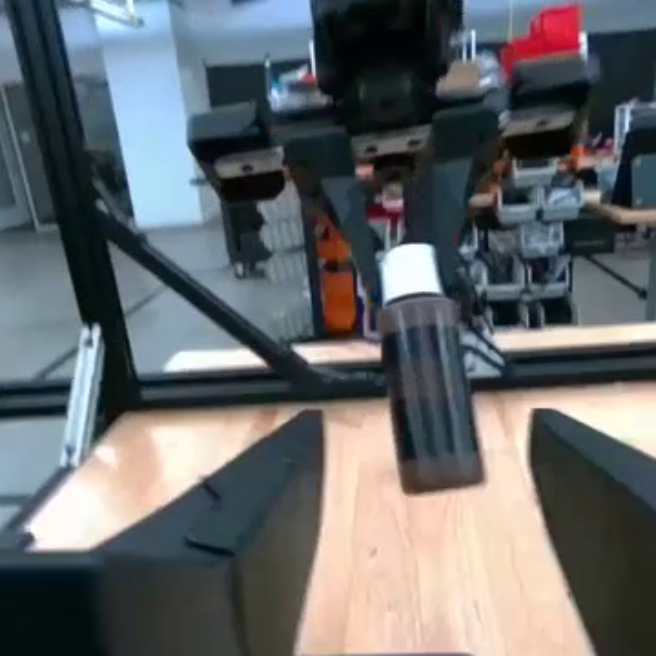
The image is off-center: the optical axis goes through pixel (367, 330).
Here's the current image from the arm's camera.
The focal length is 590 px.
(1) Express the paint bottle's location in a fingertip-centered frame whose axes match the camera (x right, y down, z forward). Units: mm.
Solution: (12, 4, 114)
